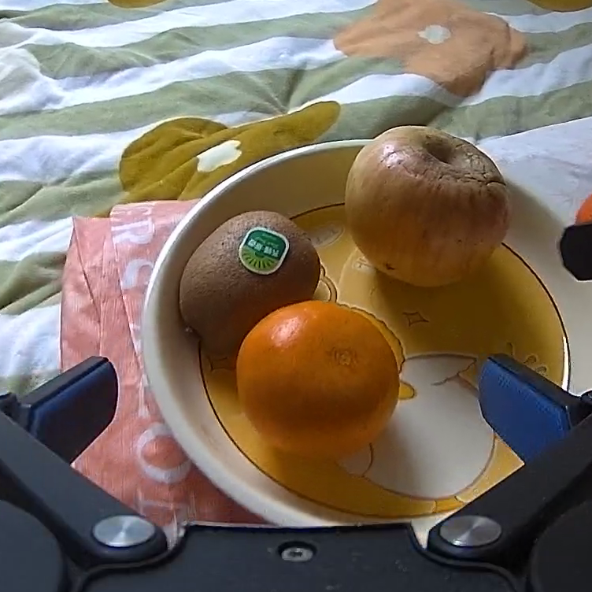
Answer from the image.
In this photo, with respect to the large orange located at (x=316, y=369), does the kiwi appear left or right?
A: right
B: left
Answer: B
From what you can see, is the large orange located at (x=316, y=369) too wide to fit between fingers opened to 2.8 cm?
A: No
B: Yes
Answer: B
